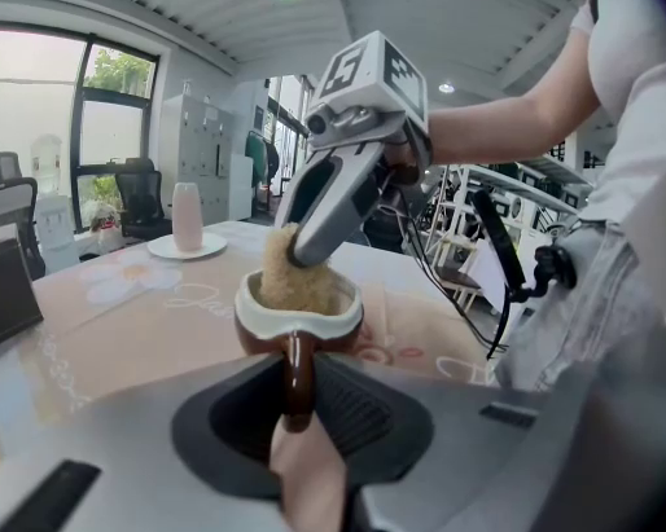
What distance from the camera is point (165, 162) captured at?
4.961 feet

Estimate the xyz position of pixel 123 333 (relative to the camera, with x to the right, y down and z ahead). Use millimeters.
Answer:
(-194, 69, 117)

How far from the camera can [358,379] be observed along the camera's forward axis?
0.079 m

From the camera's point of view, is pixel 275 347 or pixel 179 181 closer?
pixel 275 347

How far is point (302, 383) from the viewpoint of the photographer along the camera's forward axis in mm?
97

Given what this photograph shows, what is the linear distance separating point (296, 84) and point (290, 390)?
5.799 meters

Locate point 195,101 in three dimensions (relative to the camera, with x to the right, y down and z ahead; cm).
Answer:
(-143.9, -183.0, 139.1)

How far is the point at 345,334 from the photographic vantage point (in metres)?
0.127

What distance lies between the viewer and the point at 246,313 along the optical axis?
0.116 m

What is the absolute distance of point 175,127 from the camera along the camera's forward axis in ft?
4.465

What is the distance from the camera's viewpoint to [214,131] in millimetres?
1804

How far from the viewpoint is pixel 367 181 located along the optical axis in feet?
0.416

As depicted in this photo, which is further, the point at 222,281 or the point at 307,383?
the point at 222,281

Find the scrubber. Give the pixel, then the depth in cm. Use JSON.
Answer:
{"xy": [299, 278], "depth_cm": 13.6}

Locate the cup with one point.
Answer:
[297, 308]

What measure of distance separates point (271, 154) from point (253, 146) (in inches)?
18.87

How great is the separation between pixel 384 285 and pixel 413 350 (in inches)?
5.60

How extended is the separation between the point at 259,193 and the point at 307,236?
3.774 meters

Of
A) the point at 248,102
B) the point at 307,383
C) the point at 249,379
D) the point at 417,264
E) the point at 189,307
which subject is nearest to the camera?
the point at 249,379
